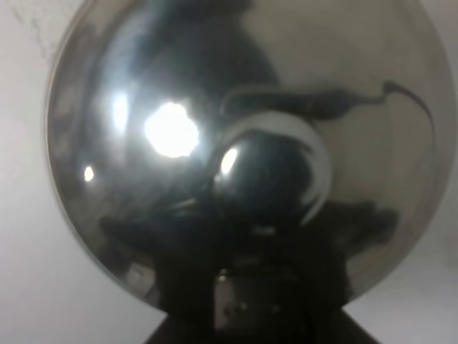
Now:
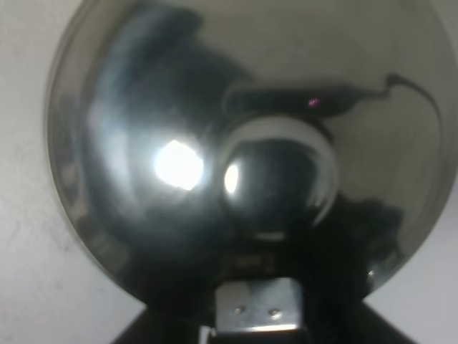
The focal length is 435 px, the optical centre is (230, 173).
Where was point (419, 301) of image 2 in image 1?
out of view
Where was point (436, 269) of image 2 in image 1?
out of view
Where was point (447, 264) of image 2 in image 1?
out of view
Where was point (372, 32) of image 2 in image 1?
out of view
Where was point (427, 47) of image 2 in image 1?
out of view
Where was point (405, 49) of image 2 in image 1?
out of view
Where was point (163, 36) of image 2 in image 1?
out of view
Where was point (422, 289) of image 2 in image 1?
out of view
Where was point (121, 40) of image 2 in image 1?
out of view
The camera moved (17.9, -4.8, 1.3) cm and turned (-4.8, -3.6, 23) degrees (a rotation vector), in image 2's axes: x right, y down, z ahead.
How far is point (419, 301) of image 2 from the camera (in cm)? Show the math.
Match in image 1: out of view, so can't triangulate
Depth ≈ 19.3 cm
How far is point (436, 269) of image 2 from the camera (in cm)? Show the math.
Match in image 1: out of view, so can't triangulate
Depth ≈ 19.0 cm
